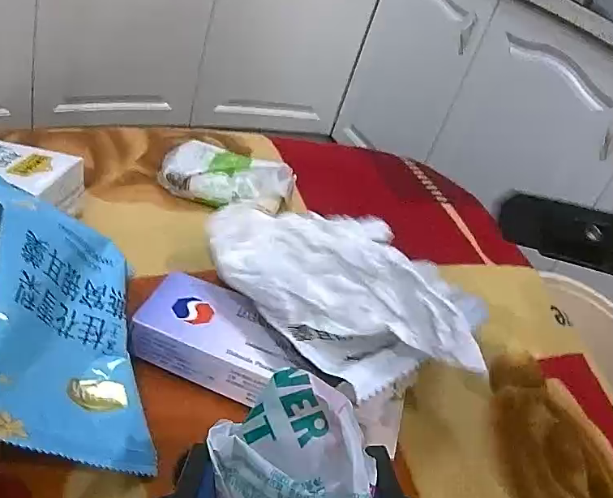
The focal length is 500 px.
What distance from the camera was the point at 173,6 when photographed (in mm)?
1173

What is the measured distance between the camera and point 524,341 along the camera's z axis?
29.6cm

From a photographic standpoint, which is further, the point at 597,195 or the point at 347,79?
the point at 347,79

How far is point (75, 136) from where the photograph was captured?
0.339 m

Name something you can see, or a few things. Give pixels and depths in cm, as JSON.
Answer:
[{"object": "crumpled plastic wrapper", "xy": [291, 486], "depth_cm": 9.4}, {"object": "blue-and-white box", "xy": [206, 340], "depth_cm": 19.6}, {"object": "crumpled white wrapper", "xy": [344, 291], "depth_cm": 20.1}]

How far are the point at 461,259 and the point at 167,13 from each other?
114.6 centimetres

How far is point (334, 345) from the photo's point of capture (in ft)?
0.646

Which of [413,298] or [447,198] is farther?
[447,198]

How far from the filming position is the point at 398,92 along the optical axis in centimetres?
131.9

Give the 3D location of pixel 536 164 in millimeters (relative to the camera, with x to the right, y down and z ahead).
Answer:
(458, -186, 924)

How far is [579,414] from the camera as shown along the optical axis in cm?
26.1

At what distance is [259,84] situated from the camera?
1433 mm

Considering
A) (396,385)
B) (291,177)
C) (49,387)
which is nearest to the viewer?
(49,387)

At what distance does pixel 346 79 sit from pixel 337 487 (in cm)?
154.6

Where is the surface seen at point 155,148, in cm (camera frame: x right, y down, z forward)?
(-10.8, -7.6, 34.9)

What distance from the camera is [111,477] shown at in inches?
6.26

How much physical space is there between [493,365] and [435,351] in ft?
0.312

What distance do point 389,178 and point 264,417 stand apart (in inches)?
13.23
